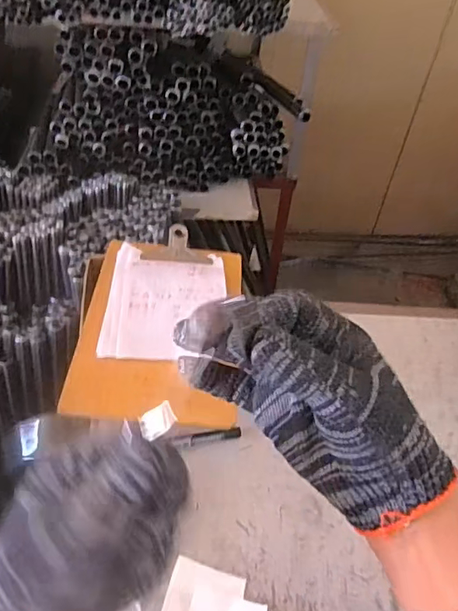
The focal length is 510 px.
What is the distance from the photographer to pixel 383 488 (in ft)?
0.844

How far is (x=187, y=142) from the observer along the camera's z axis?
963mm

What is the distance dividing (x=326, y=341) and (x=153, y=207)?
2.335 feet

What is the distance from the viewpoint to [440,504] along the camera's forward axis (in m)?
0.255

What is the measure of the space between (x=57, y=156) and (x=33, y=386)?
0.421m

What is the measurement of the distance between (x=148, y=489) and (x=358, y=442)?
0.101 metres

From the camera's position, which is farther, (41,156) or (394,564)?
(41,156)

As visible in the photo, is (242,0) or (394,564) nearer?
(394,564)

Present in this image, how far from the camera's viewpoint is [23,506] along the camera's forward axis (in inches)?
9.04

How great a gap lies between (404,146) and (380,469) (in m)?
2.193

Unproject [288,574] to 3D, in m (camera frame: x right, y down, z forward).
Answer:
(0.065, 0.293, 0.561)

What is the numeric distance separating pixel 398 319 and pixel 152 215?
0.468 meters

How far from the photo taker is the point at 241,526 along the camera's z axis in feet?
1.952

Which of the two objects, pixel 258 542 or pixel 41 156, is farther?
pixel 41 156

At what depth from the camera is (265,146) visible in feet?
3.241

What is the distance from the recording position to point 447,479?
0.259 meters

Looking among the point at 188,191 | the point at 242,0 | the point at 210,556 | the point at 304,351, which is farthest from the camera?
the point at 188,191

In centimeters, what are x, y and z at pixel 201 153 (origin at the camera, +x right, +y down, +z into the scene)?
(-5.4, -29.5, 99.1)

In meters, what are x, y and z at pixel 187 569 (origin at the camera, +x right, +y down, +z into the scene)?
(-0.044, 0.275, 0.538)

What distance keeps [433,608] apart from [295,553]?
0.341 meters

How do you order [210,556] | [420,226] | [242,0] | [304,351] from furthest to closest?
[420,226] > [242,0] > [210,556] > [304,351]

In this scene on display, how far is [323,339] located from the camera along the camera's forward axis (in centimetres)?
27.0

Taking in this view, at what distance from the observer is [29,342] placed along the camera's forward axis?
32.22 inches
